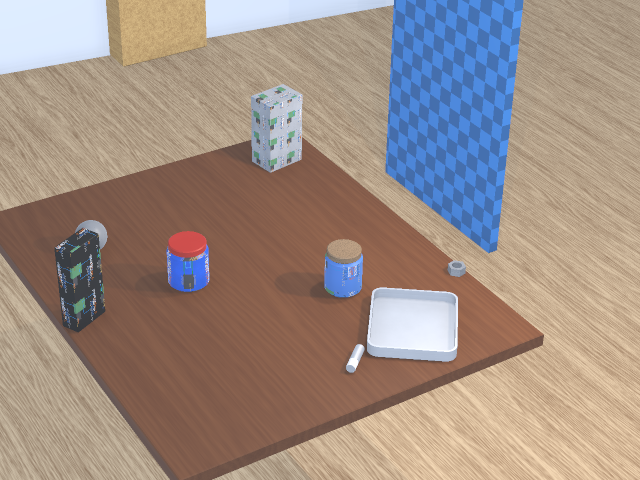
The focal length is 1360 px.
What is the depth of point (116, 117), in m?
4.714
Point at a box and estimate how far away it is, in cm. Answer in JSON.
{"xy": [276, 127], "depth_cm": 305.6}
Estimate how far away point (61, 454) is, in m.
3.295
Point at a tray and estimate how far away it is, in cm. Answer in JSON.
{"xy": [413, 324], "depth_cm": 263.4}
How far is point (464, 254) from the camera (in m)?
4.044
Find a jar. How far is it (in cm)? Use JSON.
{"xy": [343, 268], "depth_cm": 266.3}
